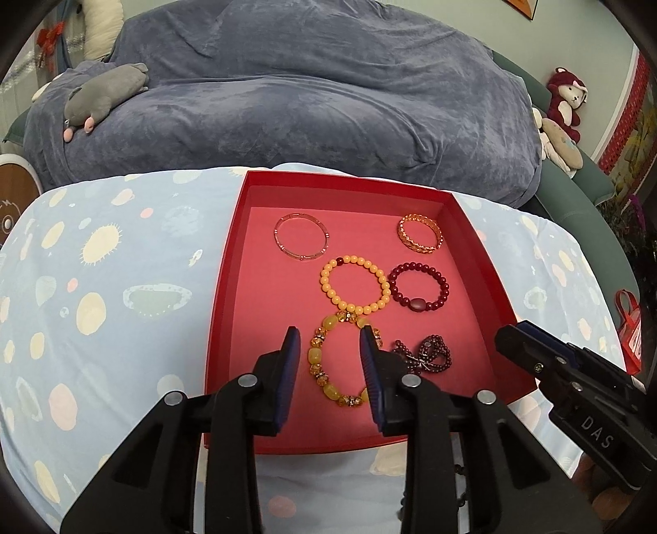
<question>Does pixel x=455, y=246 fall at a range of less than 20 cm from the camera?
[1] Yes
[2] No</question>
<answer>2</answer>
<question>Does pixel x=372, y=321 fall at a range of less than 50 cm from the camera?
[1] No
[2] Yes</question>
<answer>2</answer>
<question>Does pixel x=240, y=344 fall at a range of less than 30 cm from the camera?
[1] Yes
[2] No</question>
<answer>1</answer>
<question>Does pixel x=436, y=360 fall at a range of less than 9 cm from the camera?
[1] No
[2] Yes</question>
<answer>1</answer>
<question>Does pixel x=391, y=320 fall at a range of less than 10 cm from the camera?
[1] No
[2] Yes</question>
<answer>1</answer>
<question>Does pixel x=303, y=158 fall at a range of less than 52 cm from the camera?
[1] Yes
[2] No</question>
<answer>2</answer>
